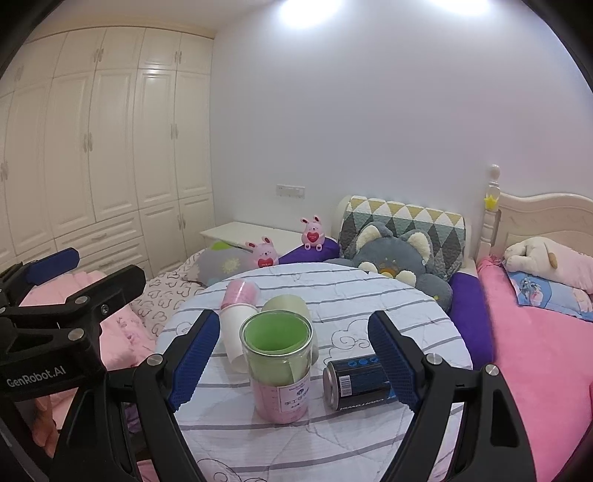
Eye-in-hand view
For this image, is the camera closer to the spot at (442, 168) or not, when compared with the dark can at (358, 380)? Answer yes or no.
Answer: No.
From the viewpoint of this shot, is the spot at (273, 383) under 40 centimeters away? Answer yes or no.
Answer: Yes.
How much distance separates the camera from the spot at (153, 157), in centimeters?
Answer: It's about 153.3 centimeters away.
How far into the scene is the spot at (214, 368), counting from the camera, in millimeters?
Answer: Close to 294 millimeters.
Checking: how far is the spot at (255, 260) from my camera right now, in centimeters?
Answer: Depth: 84.2 centimeters.
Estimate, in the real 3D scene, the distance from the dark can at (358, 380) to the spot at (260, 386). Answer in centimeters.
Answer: I get 10.6 centimeters.
